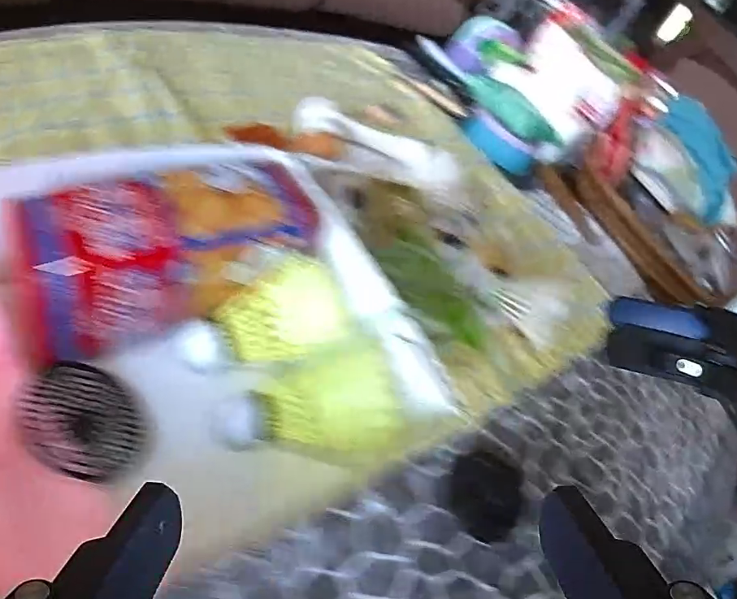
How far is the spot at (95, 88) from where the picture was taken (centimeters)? Approx. 37.9 cm.
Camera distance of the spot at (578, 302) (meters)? Approx. 0.515 m.
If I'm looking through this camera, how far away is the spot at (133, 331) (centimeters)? Approx. 23.0 cm.
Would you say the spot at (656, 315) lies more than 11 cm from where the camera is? Yes.
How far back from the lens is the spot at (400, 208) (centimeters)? Approx. 40.9 cm.
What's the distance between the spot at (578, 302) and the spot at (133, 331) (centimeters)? Approx. 44.8 cm.
